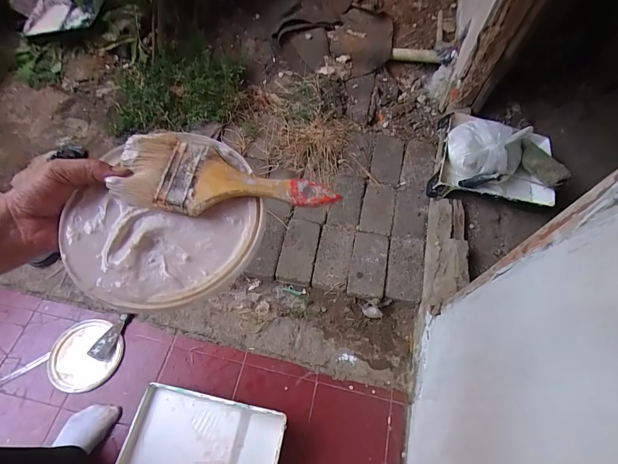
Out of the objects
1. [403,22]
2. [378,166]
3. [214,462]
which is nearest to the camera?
[214,462]

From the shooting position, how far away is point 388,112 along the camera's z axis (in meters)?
1.307

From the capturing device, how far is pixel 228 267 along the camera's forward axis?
30.0cm

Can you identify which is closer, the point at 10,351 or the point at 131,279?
the point at 131,279

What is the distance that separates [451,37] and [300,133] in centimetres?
71.2

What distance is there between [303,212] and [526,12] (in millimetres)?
812

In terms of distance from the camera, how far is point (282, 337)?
953 mm

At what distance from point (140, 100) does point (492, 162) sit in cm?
124.3

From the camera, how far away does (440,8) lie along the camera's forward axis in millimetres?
1409

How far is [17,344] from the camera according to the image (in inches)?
35.18

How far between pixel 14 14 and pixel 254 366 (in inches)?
67.14

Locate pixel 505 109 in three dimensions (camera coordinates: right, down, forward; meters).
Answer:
(0.700, -0.435, 1.201)

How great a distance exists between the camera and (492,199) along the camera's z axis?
3.311 ft

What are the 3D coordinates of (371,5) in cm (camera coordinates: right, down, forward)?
(25.2, -90.9, 135.7)

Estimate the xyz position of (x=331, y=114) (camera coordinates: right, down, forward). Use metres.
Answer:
(0.084, -0.440, 1.265)

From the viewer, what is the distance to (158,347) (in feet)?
3.000

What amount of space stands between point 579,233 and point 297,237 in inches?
29.30

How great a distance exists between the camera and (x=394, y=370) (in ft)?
3.038

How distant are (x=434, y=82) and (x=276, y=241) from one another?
2.872 feet

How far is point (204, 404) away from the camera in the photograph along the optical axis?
824mm

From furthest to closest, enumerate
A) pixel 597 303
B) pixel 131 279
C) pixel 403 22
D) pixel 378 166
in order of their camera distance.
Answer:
pixel 403 22 > pixel 378 166 > pixel 597 303 > pixel 131 279

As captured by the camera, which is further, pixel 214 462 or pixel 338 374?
pixel 338 374
